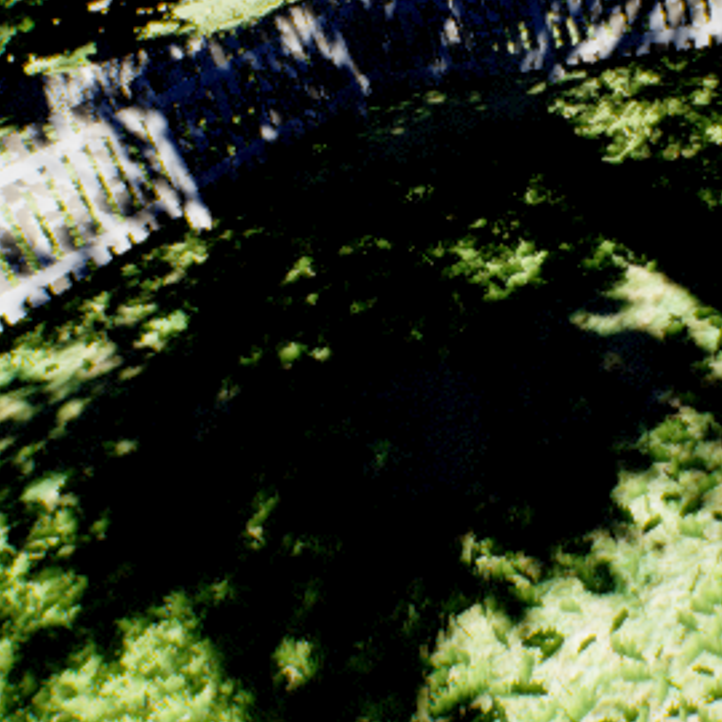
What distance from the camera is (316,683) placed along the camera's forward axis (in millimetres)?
3131

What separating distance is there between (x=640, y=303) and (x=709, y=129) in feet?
7.49

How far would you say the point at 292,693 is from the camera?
3.09m

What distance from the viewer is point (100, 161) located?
7261 mm

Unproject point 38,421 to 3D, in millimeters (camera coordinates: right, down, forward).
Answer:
(-1926, 302, 5770)

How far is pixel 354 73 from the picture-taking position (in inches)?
371

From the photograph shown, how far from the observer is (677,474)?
3.25 meters

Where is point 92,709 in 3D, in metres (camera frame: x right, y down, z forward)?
(-0.89, 1.17, 3.39)

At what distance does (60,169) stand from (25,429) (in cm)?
232

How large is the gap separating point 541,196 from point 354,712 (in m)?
4.03

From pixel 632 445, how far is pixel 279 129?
6169 millimetres

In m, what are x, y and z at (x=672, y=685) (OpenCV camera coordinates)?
(0.94, 0.94, 2.59)

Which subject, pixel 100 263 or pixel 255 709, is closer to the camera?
pixel 255 709

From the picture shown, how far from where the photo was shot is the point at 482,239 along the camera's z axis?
5.66 m

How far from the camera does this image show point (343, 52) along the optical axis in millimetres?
9261

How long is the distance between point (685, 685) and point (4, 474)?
3960 millimetres

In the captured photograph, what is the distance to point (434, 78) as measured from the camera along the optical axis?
31.7 ft

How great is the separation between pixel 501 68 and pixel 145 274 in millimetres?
5025

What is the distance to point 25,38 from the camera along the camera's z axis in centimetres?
1625
